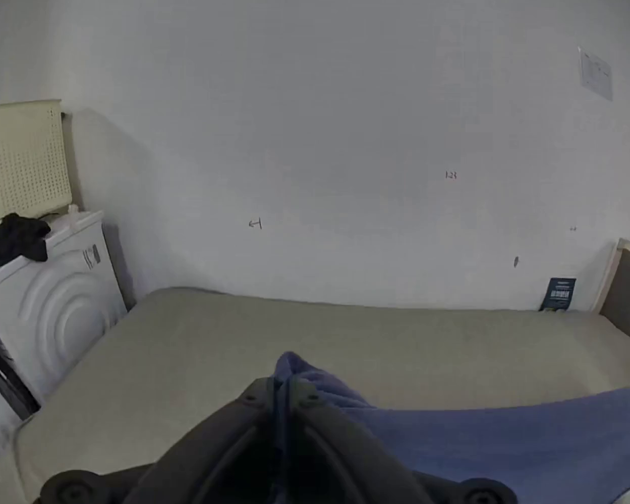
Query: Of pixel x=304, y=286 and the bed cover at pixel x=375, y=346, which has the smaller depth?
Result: the bed cover at pixel x=375, y=346
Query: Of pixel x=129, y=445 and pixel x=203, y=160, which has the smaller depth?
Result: pixel x=129, y=445
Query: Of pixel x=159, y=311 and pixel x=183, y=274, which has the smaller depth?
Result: pixel x=159, y=311
